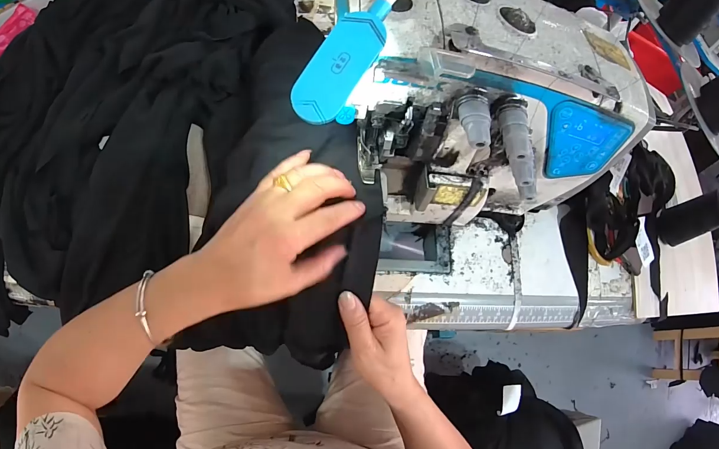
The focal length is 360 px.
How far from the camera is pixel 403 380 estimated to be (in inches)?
12.42

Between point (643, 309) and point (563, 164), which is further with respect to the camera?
point (643, 309)

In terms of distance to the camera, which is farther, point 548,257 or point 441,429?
point 548,257

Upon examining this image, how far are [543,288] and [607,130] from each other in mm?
231

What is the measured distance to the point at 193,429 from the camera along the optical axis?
44.8 centimetres

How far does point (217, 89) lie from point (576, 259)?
51.7 centimetres

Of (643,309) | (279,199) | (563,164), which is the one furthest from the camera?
(643,309)

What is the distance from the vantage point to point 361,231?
1.013 ft

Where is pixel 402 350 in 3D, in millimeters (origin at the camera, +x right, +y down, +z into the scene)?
(41, 113, 314)

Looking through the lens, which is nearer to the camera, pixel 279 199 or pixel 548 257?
pixel 279 199

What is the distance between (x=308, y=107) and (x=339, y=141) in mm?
122

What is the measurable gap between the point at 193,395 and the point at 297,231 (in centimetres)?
39.4

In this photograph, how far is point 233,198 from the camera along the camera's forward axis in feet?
1.059

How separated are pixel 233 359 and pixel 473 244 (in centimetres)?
39.2

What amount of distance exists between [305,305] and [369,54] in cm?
22.4

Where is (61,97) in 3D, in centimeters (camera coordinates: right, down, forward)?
(-40.5, -20.1, 35.8)

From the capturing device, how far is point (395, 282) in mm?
399

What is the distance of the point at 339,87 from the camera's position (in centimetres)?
19.8

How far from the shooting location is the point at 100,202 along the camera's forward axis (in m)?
0.323

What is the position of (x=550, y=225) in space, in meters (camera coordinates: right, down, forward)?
(0.263, -0.006, 0.449)

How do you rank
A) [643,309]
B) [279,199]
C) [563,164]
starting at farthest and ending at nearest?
[643,309]
[563,164]
[279,199]

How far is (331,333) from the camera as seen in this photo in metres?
0.338

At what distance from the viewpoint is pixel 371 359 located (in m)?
0.302
